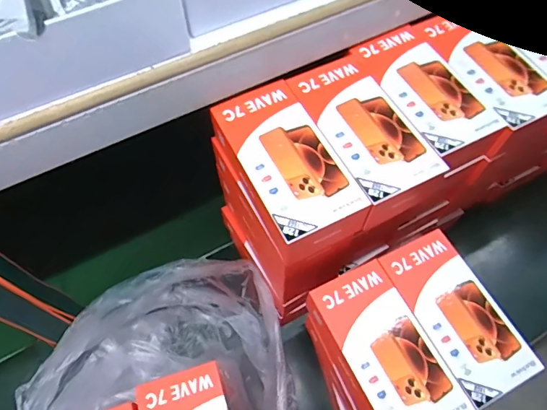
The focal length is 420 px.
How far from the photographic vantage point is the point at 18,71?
32.4 cm

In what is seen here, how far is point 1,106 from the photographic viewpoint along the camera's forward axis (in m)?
0.338

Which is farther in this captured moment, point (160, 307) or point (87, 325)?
point (160, 307)

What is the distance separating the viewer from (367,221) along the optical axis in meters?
0.436

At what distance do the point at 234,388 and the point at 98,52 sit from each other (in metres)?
0.449

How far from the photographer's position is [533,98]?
47.4cm

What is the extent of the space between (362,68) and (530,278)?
51.8cm

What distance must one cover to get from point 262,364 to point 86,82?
0.463 metres

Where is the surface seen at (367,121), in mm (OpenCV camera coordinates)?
(101, -89, 451)

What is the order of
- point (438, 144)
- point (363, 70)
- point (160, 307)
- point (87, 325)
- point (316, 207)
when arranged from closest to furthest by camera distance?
point (316, 207)
point (438, 144)
point (363, 70)
point (87, 325)
point (160, 307)

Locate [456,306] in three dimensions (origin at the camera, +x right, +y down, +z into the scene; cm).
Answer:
(20.6, 11.5, 47.6)

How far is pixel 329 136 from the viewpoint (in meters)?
0.441

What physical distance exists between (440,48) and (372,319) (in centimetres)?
33.0

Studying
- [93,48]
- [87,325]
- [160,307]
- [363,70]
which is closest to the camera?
[93,48]

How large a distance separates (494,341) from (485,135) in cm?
22.2

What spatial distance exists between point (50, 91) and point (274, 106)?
217mm

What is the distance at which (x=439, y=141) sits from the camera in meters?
0.442

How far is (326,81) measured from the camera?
0.479 m

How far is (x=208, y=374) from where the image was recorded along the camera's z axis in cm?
47.4

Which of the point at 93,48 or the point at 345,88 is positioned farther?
the point at 345,88

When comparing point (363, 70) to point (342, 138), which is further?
point (363, 70)

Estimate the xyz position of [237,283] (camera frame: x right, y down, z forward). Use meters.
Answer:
(-0.054, 0.117, 0.627)

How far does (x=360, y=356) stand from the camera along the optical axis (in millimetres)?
445
